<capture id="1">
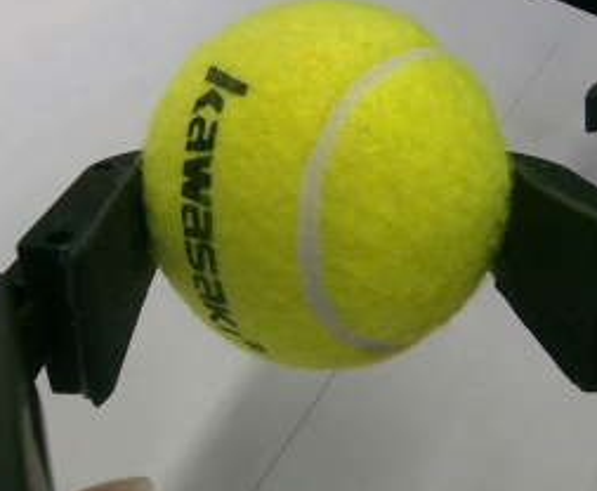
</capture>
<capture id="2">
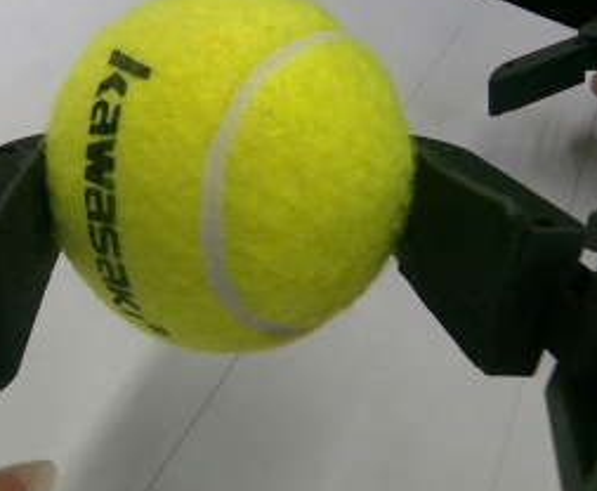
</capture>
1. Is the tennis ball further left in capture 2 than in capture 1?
Yes.
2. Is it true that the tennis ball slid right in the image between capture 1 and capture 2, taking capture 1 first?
No.
